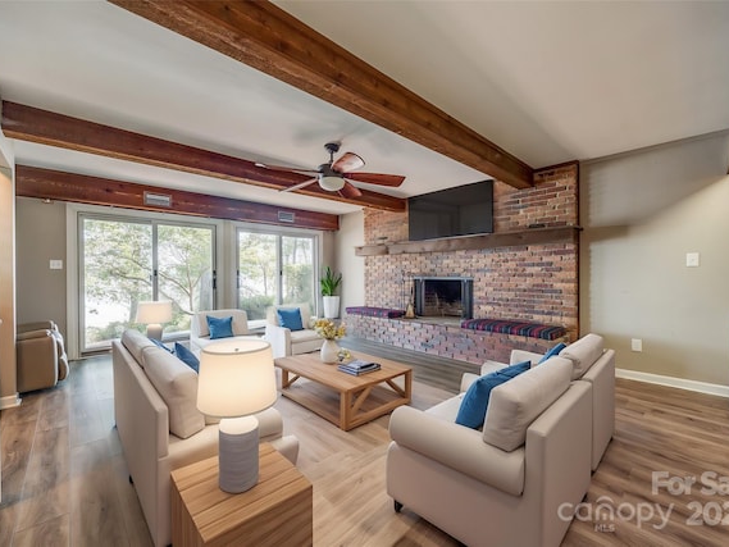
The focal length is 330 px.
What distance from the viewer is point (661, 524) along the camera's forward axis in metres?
1.64

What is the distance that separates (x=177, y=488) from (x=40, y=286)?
189 inches

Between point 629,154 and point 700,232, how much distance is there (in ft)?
3.47

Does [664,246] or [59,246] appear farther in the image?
[59,246]

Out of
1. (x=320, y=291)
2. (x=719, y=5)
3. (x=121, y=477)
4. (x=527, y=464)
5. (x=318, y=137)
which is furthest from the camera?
(x=320, y=291)

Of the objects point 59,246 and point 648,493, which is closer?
point 648,493

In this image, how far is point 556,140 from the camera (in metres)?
3.23

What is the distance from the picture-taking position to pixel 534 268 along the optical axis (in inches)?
166

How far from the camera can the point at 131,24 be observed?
1732mm

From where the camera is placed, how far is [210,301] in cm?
586

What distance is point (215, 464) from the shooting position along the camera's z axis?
4.82ft

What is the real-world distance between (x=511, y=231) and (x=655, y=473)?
9.73ft

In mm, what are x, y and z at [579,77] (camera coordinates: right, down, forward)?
(1432, -1301, 2168)

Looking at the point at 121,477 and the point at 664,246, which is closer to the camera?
the point at 121,477

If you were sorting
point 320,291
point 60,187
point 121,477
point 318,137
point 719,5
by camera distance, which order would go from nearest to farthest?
point 719,5 < point 121,477 < point 318,137 < point 60,187 < point 320,291

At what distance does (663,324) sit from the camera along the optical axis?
3.41 m

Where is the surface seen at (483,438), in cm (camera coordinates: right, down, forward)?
(51, 70, 139)

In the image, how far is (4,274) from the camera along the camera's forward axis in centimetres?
310

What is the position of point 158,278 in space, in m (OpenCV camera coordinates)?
(-3.22, 0.08, 5.33)

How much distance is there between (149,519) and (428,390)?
2488 millimetres

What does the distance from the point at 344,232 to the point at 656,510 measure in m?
6.27

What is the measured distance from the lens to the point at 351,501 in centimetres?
184

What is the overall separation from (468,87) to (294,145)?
1.74m
